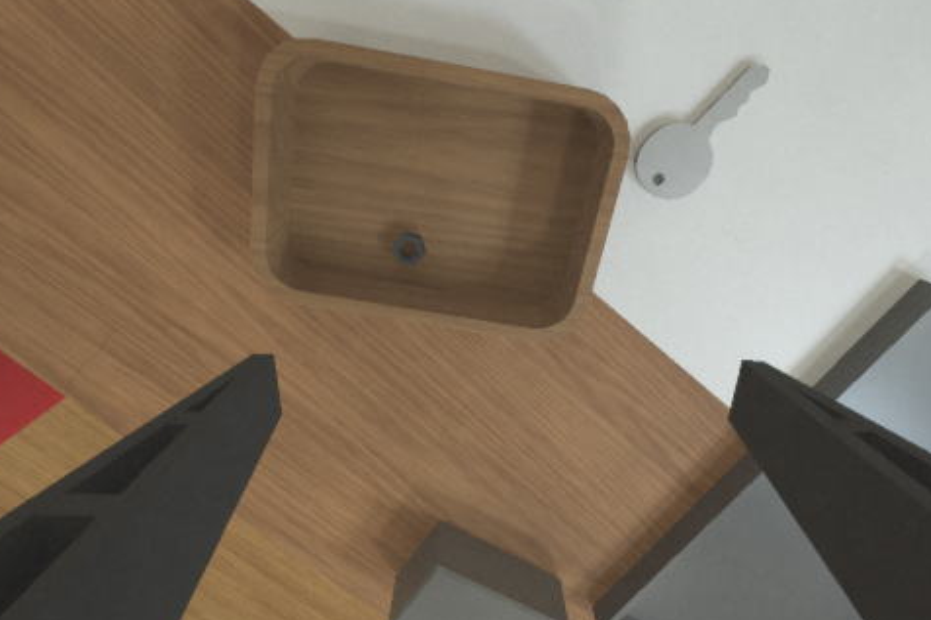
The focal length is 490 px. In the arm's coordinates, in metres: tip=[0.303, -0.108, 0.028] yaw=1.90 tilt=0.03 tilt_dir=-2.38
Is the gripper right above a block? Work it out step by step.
Block: pixel (476, 595)
Where the gripper would land: (495, 286)
Offset right in the image ≈ -0.004 m
Offset up in the image ≈ -0.123 m
Image right, in the arm's axes = (cos(yaw), sin(yaw)) = (cos(1.90), sin(1.90)) = (-0.323, 0.946)
Image up, in the arm's axes = (-sin(yaw), cos(yaw)) = (-0.946, -0.323)
Move = offset right × image right + offset up × image up = -0.004 × (-0.323, 0.946) + (-0.123) × (-0.946, -0.323) = (0.118, 0.036) m
New position = tip + move = (0.303, -0.108) + (0.118, 0.036) = (0.421, -0.072) m
Distance to move = √(0.118² + 0.036²) = 0.123 m
Lined up (within 0.02 m)? 0.123 ≥ 0.02, so no
